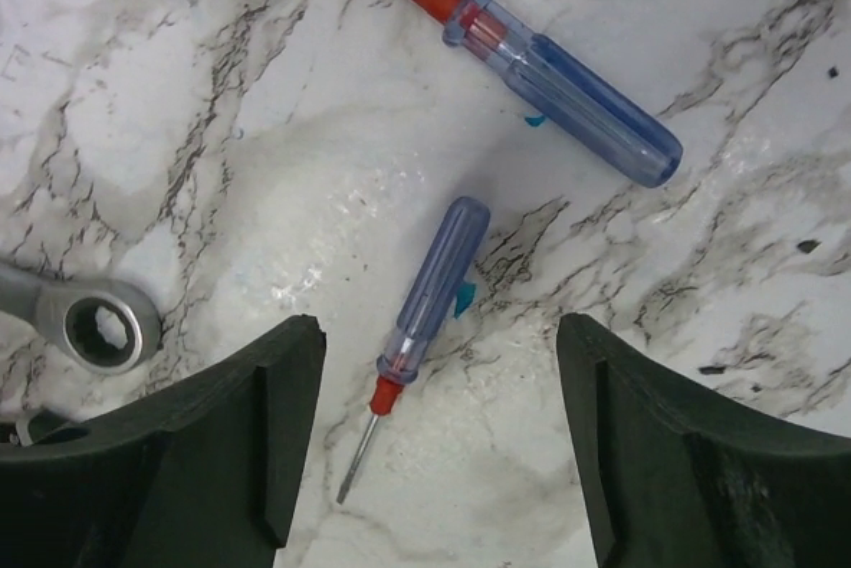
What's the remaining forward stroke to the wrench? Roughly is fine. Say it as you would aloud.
Four centimetres
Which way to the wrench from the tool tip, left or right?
Left
